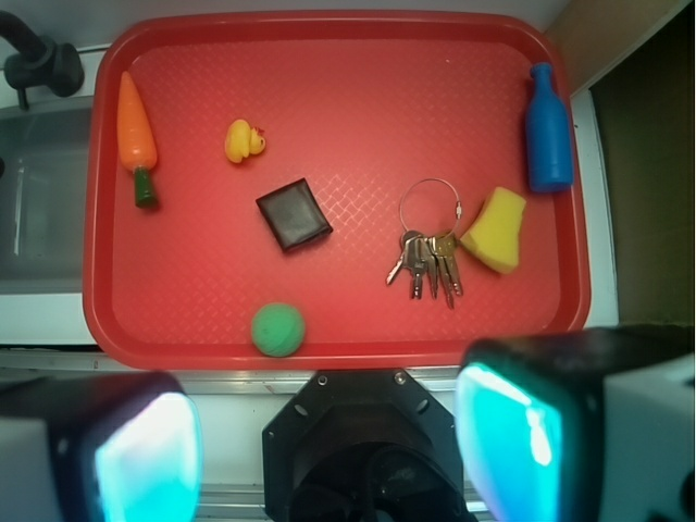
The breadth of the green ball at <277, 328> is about 4 cm.
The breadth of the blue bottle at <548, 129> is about 4 cm.
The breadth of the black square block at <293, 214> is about 4 cm.
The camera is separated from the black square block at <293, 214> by 28 cm.
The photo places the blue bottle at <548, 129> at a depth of 29 cm.
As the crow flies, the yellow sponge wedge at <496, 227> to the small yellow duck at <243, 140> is 22 cm.
